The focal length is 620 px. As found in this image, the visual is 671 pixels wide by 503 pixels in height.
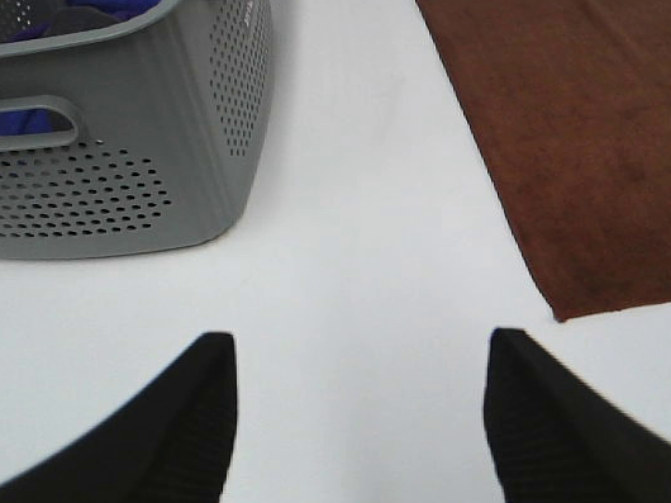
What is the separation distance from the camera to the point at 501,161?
488 millimetres

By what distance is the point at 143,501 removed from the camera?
75 mm

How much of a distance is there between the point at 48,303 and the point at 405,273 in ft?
0.817

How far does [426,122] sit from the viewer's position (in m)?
0.525

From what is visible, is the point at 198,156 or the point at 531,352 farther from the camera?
the point at 198,156

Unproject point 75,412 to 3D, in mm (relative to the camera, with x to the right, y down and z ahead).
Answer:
(-158, 97, 397)

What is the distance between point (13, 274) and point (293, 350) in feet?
0.723

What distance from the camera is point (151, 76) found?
34.5 cm

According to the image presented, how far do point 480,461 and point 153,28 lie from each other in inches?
11.50

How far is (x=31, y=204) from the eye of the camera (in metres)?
0.416

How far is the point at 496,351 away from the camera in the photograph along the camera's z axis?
0.112m

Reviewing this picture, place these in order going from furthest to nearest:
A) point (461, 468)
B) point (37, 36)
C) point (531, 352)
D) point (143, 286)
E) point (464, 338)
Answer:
point (37, 36), point (143, 286), point (464, 338), point (461, 468), point (531, 352)

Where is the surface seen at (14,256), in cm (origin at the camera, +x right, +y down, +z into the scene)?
(-23.2, 0.3, 46.8)

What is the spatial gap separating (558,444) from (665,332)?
34.8 centimetres

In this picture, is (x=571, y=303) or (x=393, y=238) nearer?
(x=571, y=303)

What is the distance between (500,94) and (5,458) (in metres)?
0.450

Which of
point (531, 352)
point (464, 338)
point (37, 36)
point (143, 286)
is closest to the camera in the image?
point (531, 352)

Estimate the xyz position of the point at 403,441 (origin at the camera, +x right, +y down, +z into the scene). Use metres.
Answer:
(0.039, 0.107, 0.364)

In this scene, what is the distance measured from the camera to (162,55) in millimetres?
340

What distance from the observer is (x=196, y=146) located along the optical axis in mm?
396

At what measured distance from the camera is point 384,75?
569 millimetres

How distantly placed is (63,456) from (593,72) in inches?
22.17

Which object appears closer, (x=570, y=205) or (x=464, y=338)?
(x=464, y=338)
